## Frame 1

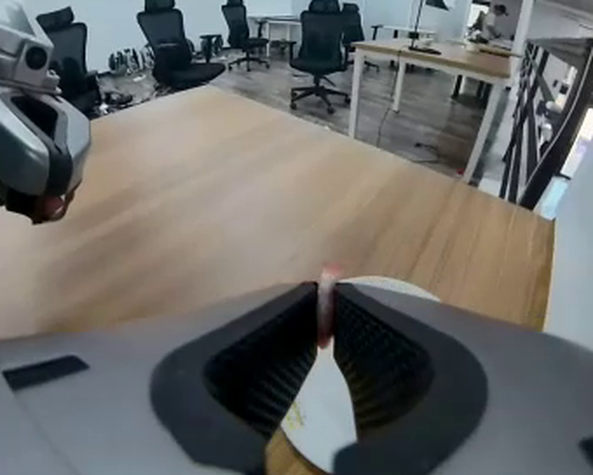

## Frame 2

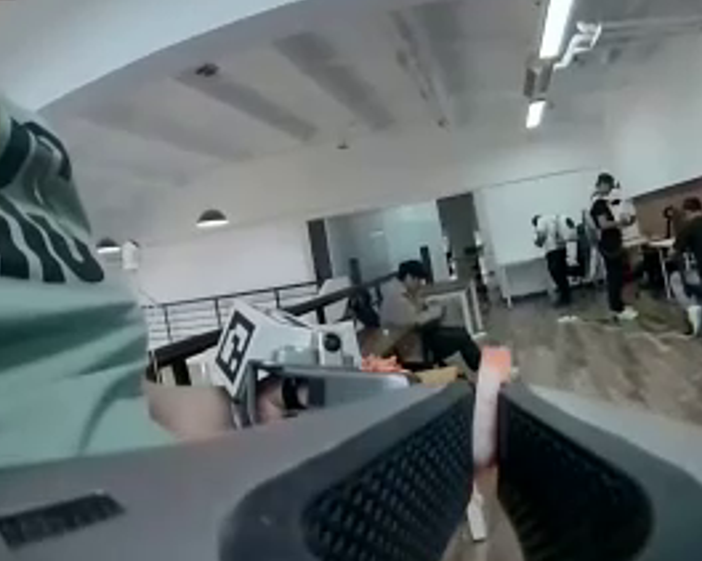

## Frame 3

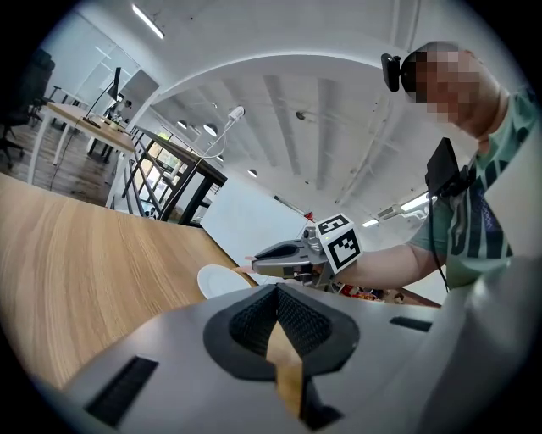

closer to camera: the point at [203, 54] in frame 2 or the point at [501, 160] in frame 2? the point at [203, 54] in frame 2
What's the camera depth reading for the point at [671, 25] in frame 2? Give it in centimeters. about 220.2 cm
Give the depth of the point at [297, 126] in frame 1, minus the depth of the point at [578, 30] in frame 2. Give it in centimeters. -209.6 cm
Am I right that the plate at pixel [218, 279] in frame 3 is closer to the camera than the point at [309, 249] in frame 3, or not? no
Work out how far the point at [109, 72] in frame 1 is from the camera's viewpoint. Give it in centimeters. about 352.6 cm
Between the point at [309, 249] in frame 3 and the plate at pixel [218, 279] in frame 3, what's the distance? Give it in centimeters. about 23.3 cm
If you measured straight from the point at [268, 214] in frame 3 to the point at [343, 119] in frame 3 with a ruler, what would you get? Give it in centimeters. about 324.8 cm
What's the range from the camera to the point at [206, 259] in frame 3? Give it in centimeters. about 34.0 cm
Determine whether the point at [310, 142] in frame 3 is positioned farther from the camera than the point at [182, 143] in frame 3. no
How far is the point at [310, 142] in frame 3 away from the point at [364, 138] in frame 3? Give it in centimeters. about 179.3 cm
